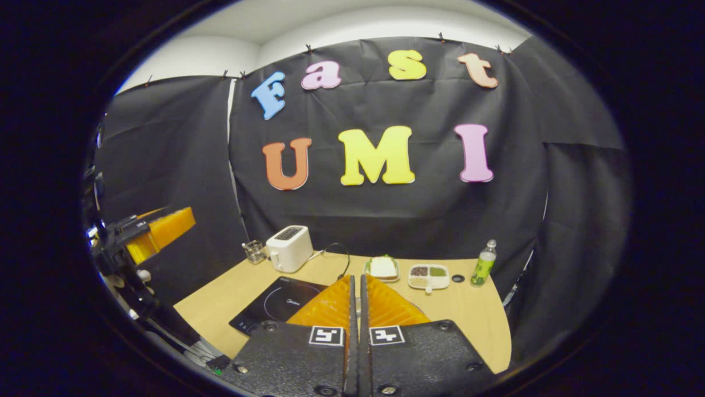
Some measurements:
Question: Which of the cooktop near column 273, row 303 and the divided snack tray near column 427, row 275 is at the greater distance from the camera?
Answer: the divided snack tray

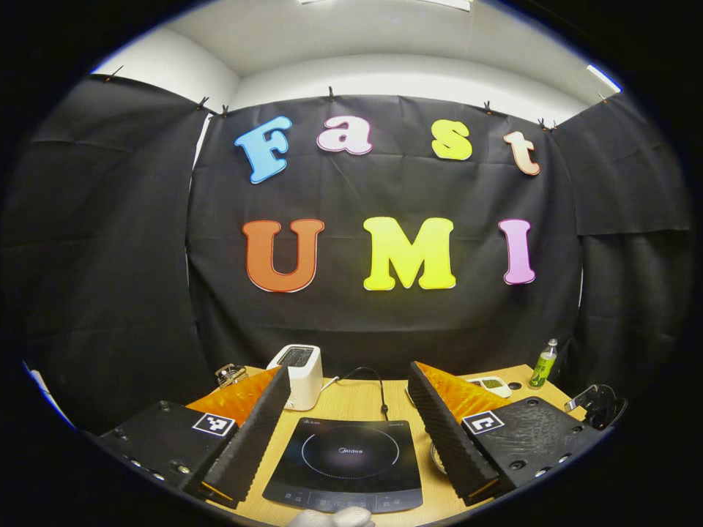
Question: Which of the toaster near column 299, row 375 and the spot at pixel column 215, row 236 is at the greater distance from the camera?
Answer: the spot at pixel column 215, row 236

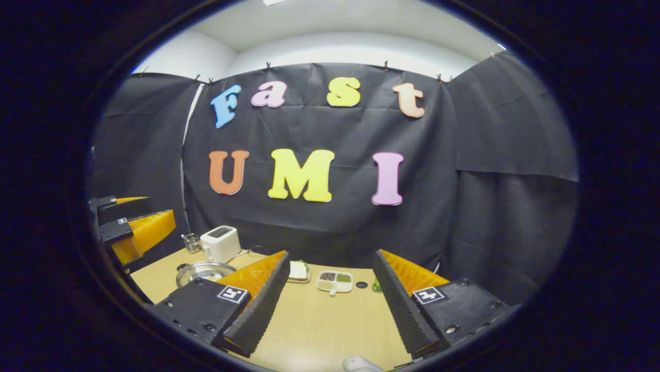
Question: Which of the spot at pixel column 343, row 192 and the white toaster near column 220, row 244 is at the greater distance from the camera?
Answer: the spot at pixel column 343, row 192

